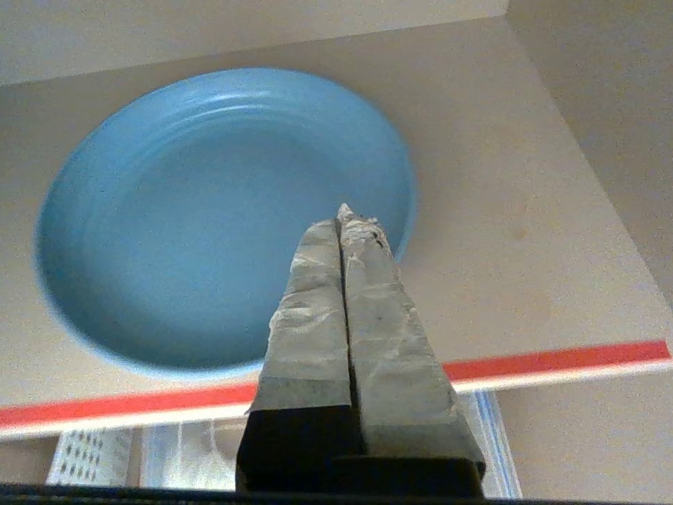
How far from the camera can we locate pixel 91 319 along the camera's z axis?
0.211 meters

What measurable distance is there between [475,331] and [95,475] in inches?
18.35

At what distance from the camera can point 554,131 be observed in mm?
277

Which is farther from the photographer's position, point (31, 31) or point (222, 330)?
point (31, 31)

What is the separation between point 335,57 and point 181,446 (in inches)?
13.95

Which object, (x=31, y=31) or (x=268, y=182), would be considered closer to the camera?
(x=268, y=182)

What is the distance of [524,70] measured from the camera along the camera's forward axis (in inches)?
12.18

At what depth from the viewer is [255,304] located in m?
0.227

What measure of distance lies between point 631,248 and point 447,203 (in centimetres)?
9.1

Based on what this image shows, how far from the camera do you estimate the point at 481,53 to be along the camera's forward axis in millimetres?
322

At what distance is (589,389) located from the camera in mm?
283

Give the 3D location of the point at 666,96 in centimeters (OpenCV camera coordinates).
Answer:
(14.0, -6.7, 20.2)

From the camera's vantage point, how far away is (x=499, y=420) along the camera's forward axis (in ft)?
1.284

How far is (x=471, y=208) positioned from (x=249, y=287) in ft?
0.419

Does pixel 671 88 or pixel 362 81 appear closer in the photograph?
pixel 671 88

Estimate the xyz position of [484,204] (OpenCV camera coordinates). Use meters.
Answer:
(0.080, -0.026, 0.253)

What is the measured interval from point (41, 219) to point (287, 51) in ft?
0.705

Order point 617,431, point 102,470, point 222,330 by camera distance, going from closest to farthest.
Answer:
point 222,330 → point 617,431 → point 102,470

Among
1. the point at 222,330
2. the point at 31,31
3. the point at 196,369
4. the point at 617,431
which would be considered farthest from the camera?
the point at 31,31

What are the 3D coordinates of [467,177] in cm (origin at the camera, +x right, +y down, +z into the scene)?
(7.4, -4.3, 26.4)

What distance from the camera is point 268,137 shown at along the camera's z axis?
0.950 feet

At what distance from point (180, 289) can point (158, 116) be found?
0.129 metres

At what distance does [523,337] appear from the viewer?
21.3cm
